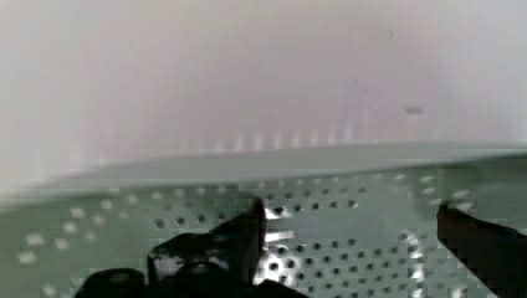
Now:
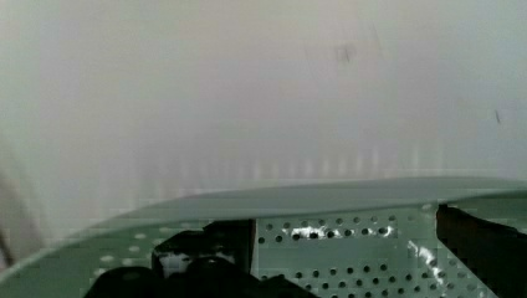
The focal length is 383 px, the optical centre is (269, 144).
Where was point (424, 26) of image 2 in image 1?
out of view
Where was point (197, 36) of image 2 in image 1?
out of view
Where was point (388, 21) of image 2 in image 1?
out of view
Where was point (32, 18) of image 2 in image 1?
out of view
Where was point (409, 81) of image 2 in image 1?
out of view
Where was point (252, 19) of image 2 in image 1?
out of view
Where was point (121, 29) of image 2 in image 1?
out of view
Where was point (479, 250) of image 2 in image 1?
on the gripper
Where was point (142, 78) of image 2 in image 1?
out of view
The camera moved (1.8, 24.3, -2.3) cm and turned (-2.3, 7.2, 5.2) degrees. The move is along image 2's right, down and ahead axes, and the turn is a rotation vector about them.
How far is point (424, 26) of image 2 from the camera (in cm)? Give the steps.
Same point in image 1: out of view, so can't triangulate
Depth ≈ 17.7 cm
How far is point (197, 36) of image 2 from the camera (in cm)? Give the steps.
Same point in image 1: out of view, so can't triangulate
Depth ≈ 18.1 cm
